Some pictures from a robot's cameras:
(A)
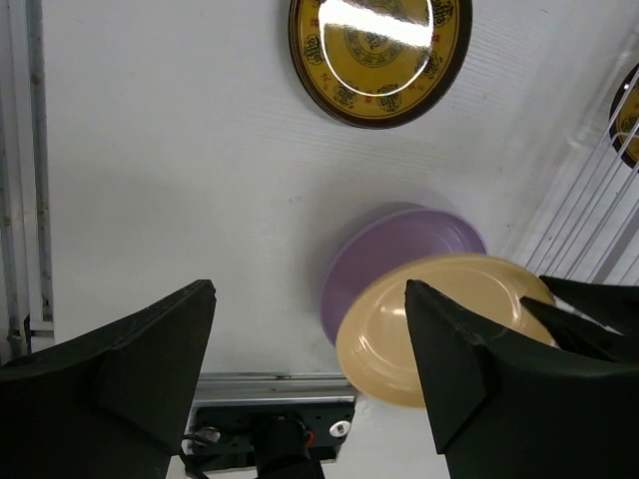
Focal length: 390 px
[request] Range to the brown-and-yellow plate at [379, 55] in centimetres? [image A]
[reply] Approx. 32.4 centimeters.
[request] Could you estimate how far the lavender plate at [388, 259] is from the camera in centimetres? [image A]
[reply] Approx. 41.6 centimeters.
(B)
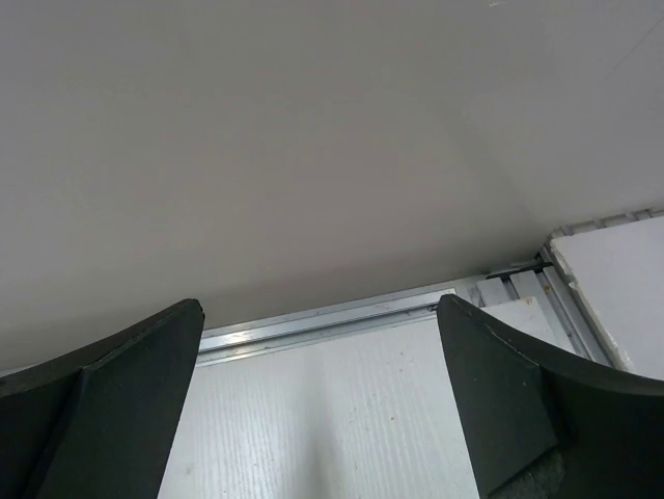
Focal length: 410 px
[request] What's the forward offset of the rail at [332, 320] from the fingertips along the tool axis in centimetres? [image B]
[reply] Approx. 7.6 centimeters.
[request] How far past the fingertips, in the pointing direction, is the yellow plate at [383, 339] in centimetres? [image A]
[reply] Approx. 8.6 centimeters.
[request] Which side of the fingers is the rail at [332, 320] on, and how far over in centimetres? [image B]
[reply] Right by 0.5 centimeters.
